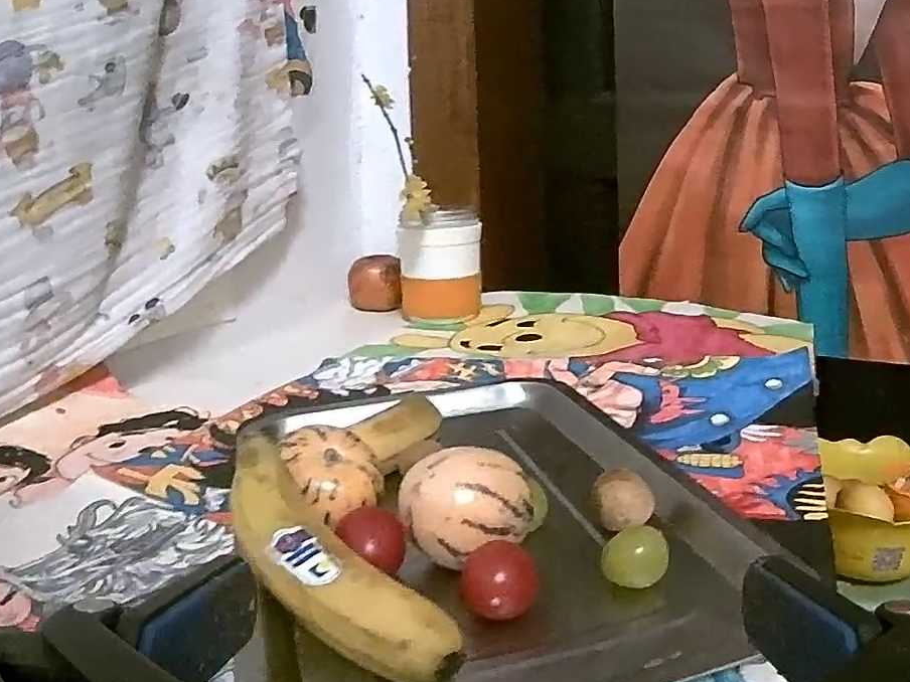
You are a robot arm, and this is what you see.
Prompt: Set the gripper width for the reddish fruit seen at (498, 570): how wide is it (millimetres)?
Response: Maybe 28 millimetres.

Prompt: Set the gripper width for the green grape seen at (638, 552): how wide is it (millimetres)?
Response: Maybe 26 millimetres.

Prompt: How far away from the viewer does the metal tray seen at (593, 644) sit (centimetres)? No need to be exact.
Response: Looks like 25 centimetres.

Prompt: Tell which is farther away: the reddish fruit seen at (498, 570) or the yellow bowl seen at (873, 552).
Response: The yellow bowl is the more distant one.

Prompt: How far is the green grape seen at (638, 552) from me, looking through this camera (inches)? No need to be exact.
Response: Approximately 11 inches.

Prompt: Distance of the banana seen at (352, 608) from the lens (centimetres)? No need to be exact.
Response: Around 23 centimetres.

